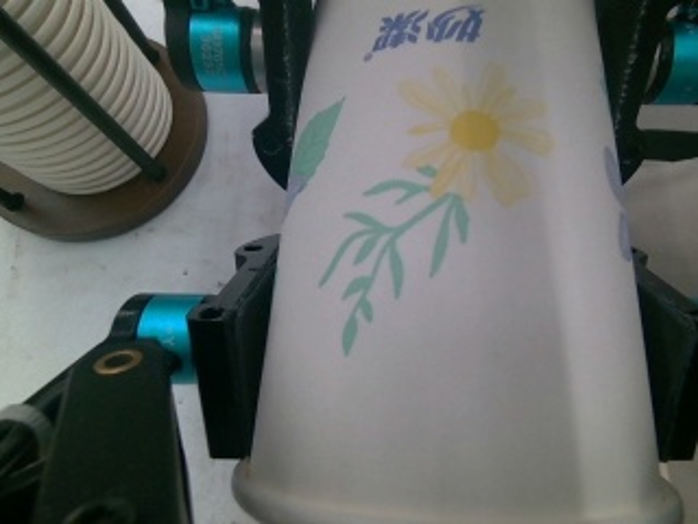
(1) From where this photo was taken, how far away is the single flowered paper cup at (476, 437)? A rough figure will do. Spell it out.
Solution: five centimetres
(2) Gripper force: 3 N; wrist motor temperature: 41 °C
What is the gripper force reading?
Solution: 3 N
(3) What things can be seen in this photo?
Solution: A white paper cup with a flower print, a stack of white cups or rings on a round brown base with dark rods, and black and teal gripper parts, all over a pale surface.
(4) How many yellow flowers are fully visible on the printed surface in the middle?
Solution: There is one yellow flower.
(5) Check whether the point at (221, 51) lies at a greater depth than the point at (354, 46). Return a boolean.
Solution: true
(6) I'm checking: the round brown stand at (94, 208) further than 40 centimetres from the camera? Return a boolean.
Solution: false
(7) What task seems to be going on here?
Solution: Gripping or moving a paper cup.
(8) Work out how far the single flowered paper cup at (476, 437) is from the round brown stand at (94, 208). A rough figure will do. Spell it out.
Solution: twenty-one centimetres
